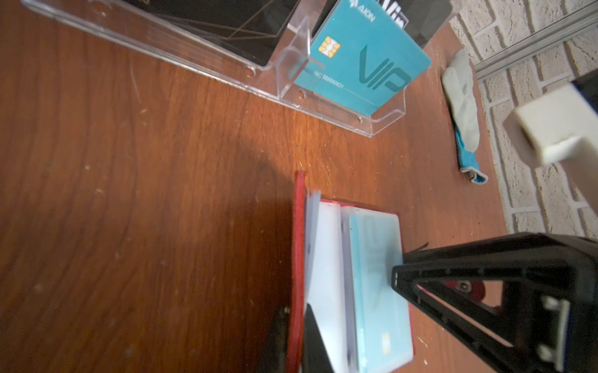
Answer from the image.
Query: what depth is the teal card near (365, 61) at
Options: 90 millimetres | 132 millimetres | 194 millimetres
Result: 132 millimetres
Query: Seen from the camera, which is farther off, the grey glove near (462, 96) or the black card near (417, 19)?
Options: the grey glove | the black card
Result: the grey glove
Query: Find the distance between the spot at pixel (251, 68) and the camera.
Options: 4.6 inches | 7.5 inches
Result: 4.6 inches
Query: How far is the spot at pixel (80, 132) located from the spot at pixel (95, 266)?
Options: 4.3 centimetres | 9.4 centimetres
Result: 4.3 centimetres
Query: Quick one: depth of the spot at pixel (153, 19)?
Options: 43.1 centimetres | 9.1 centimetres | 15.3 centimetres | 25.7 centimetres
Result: 9.1 centimetres
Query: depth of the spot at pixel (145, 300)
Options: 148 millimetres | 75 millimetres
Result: 75 millimetres
